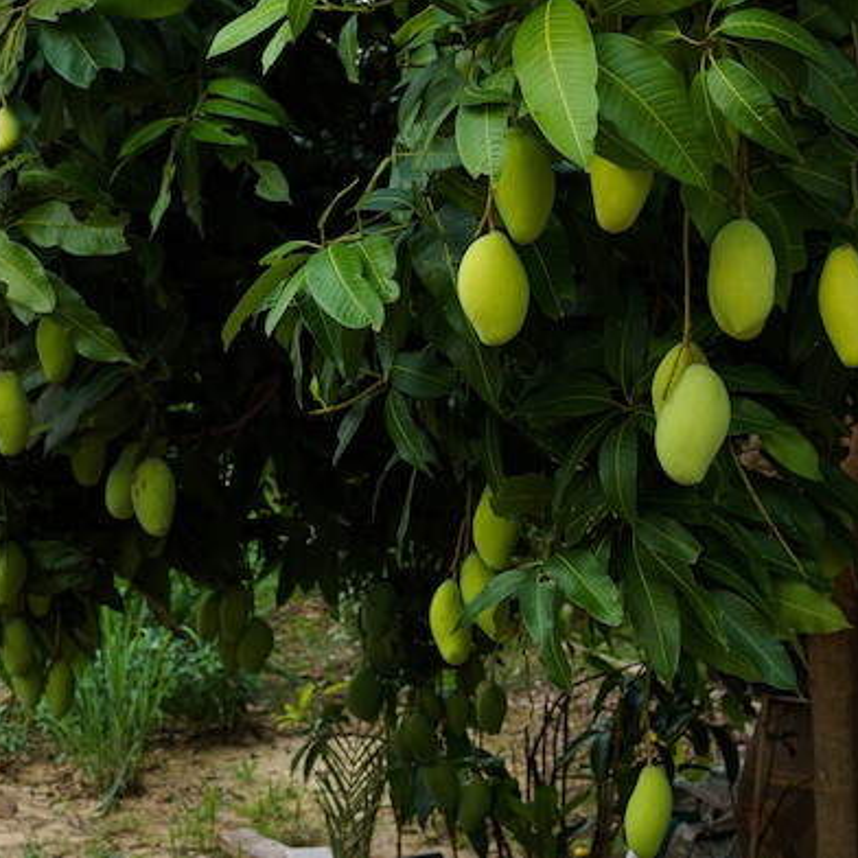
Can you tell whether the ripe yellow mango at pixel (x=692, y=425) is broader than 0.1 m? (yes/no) No
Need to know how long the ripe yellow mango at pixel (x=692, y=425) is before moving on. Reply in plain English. It's 0.12 m long.
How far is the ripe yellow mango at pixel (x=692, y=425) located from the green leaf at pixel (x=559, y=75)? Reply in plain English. Roughly 0.42 m in a straight line.
